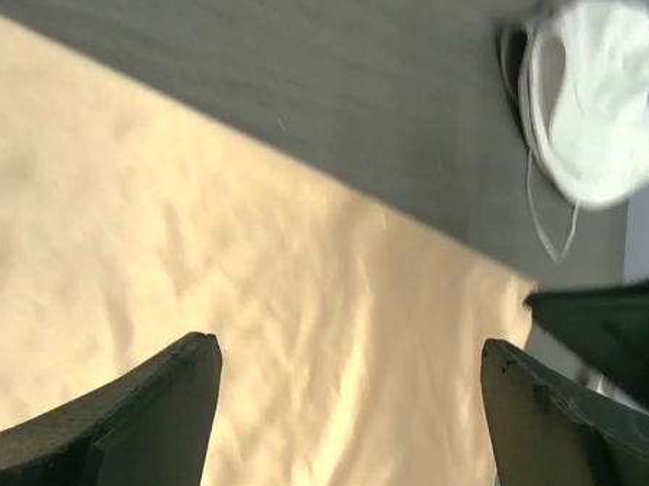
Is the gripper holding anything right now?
No, its jaws are open and nothing is gripped between them.

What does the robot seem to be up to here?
Possibly handling or folding fabric

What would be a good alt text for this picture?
Open gripper above wrinkled pale-orange fabric on a dark surface

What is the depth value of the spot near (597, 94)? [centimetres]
54.3 centimeters.

